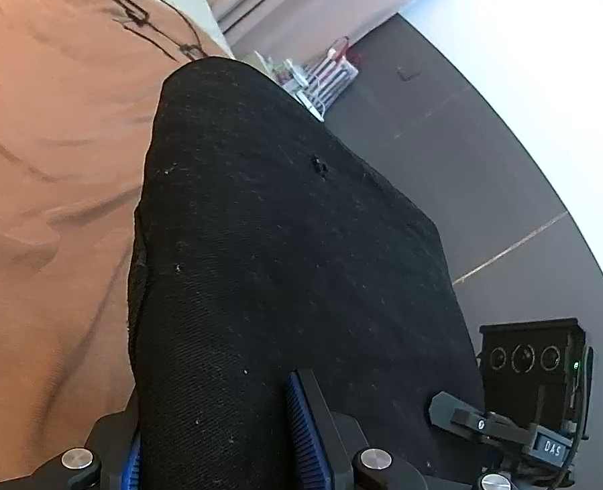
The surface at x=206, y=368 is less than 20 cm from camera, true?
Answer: yes
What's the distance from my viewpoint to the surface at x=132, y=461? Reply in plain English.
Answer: Depth: 7.5 cm.
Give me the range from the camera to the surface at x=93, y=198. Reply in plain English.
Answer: 34.6 cm from the camera.
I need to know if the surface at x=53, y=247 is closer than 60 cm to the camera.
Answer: yes
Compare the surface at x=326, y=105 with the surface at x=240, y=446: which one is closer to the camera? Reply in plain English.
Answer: It looks like the surface at x=240, y=446 is nearer.
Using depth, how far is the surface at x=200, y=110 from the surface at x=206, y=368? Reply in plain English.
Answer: Looks like 9.4 cm.
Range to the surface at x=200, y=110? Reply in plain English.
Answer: Depth: 14.3 cm.
